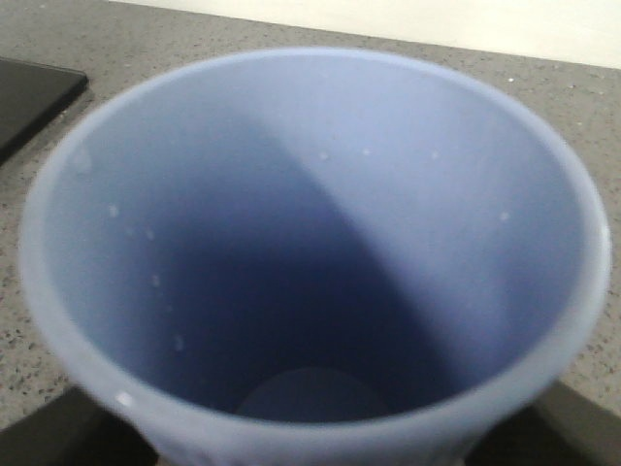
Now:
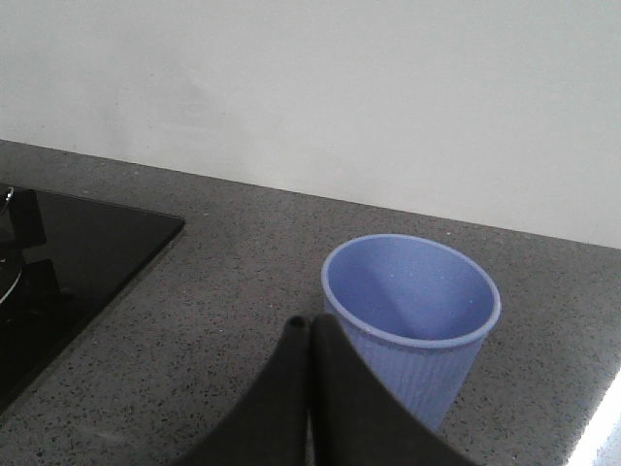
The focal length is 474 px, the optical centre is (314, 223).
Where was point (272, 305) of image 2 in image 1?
hidden
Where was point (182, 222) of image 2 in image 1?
[83, 81]
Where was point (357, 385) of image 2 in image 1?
on the gripper
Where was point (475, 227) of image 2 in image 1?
[558, 67]
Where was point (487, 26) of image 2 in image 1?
out of view
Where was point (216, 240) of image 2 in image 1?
hidden
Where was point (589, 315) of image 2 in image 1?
out of view
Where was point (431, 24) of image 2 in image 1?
out of view
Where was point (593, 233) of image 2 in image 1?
out of view
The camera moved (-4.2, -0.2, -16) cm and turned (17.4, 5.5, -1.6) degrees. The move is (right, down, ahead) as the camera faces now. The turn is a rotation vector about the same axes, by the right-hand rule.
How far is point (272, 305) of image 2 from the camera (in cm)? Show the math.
Match in image 1: hidden, so can't triangulate
Depth by eye: about 36.7 cm
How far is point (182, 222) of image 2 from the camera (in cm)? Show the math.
Match in image 1: (83, 81)
Lens distortion: small
Without the rotation = (83, 81) rotated by (-17.4, -5.5, 1.6) degrees = (38, 219)
Disparity in x = 38 - 182 = -144 px
Pixels from centre = 38 - 314 = -276 px
Depth = (focal length * move right - pixels from centre * move ahead) / disparity = (474 * (-4.2) - (-276) * (-16)) / (-144) = (-1990.8 - 4416) / (-144) = -6406.8 / (-144) = 44.5 cm
